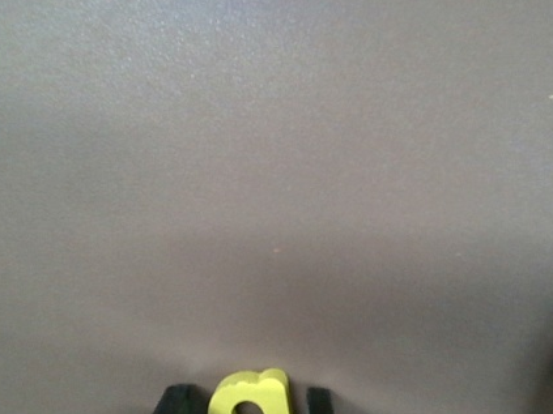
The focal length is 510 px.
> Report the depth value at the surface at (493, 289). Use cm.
It's about 15 cm away.
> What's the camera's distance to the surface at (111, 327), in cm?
Looks like 16 cm.
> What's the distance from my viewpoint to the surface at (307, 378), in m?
Estimated at 0.15 m.
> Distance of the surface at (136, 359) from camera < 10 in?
Yes
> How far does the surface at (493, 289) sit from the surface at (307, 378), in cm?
It comes to 6 cm.
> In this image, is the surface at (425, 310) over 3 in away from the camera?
Yes
